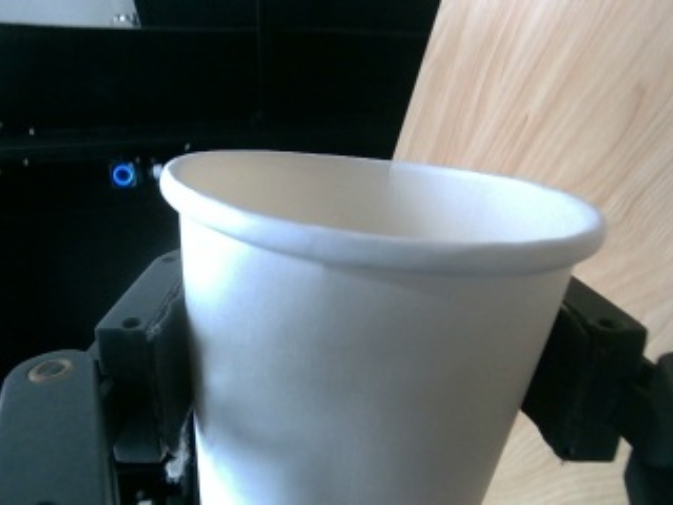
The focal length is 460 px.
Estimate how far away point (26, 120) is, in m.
1.323
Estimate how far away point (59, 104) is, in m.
1.301
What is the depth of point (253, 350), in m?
0.064
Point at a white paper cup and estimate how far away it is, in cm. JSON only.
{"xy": [377, 270], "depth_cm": 5.3}
